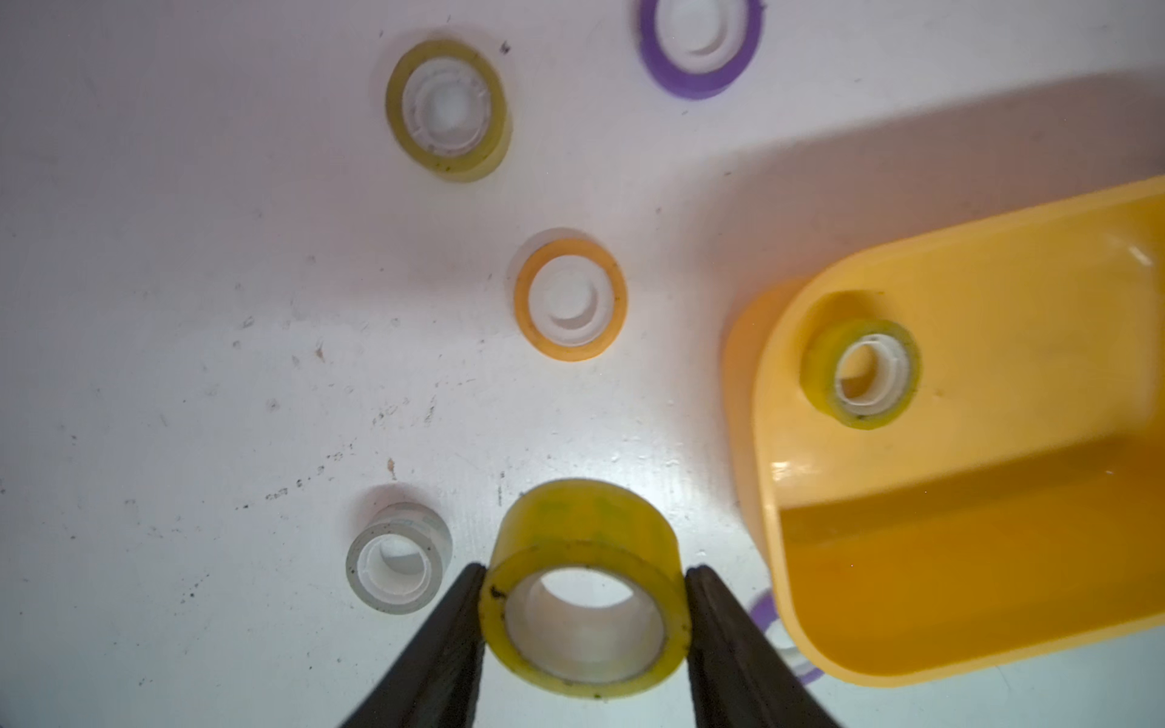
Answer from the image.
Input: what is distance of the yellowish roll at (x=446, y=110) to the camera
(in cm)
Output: Approx. 18.3 cm
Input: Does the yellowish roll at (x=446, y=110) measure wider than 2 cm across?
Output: Yes
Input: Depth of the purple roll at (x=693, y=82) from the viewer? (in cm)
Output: Approx. 17.9 cm
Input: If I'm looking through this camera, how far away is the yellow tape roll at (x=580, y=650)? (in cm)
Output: Approx. 9.8 cm
